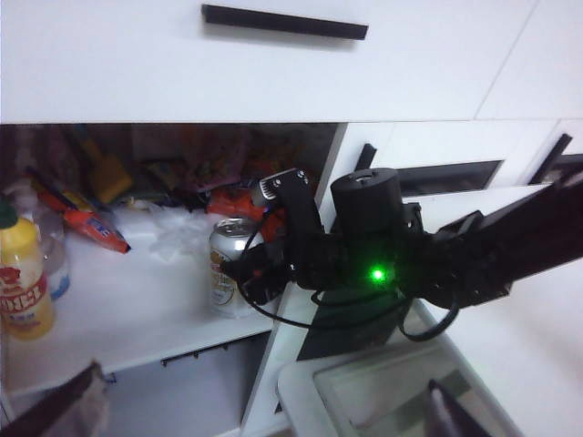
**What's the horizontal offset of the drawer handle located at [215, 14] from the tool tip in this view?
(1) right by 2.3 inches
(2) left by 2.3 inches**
(2) left by 2.3 inches

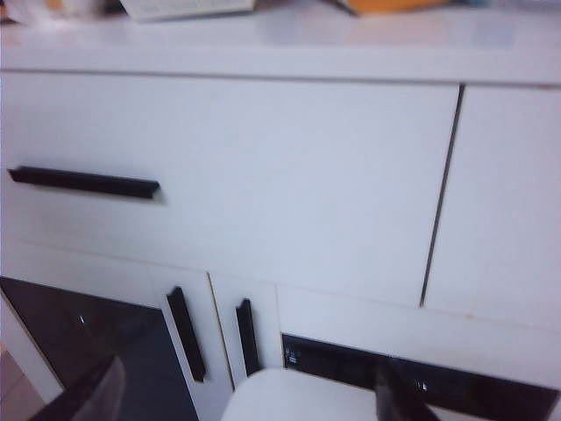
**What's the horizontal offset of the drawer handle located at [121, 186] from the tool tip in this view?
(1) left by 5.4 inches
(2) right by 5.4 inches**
(1) left by 5.4 inches

